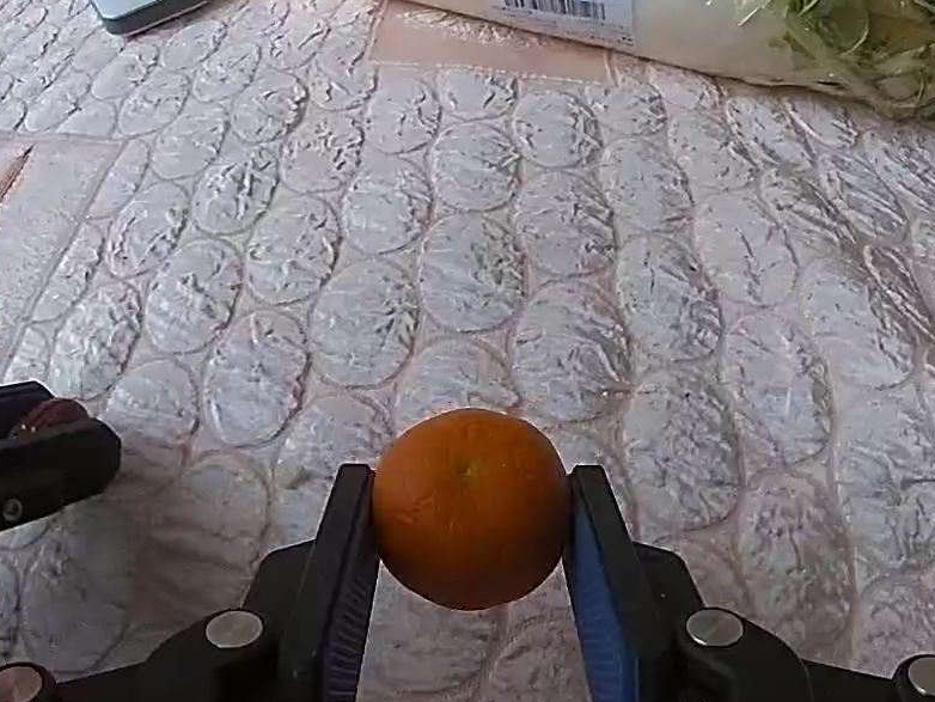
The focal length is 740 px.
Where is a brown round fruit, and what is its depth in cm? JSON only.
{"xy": [466, 492], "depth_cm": 10.4}
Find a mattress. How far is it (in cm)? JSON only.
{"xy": [294, 223], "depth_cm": 22.8}
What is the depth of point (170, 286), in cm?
21.3
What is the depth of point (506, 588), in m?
0.105
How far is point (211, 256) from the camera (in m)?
0.221
